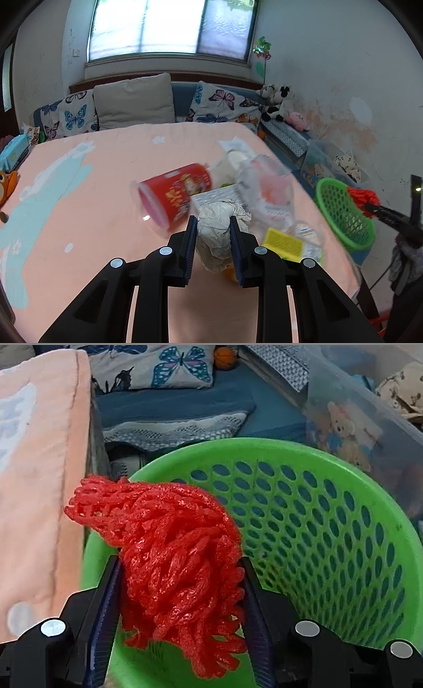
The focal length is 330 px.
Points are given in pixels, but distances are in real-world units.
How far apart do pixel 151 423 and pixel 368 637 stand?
2.508 ft

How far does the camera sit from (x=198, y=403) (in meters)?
0.933

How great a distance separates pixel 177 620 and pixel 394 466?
0.575 m

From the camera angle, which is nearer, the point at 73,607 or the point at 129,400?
the point at 73,607

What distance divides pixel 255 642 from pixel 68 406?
380 mm

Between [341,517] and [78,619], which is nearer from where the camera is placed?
[78,619]

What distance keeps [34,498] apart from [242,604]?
0.230 m

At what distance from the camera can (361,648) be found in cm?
7.9

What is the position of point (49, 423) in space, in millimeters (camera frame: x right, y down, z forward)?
(-191, -109, 344)

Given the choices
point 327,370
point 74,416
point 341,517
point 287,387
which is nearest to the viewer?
point 341,517

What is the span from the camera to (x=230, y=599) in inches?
4.36

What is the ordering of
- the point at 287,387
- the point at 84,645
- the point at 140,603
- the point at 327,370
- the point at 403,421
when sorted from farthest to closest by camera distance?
1. the point at 287,387
2. the point at 327,370
3. the point at 403,421
4. the point at 140,603
5. the point at 84,645

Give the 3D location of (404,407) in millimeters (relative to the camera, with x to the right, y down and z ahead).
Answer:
(380, -197, 530)

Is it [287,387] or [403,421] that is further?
[287,387]

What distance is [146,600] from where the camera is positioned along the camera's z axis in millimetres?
108

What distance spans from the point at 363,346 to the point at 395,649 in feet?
2.976

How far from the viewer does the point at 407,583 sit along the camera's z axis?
233 mm

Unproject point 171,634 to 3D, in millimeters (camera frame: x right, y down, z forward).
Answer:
(-13, 42, 111)

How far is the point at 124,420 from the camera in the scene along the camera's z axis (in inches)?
34.67

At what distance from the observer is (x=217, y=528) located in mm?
123

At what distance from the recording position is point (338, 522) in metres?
0.322

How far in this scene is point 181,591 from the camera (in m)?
0.109

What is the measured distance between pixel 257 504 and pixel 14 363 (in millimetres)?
1070
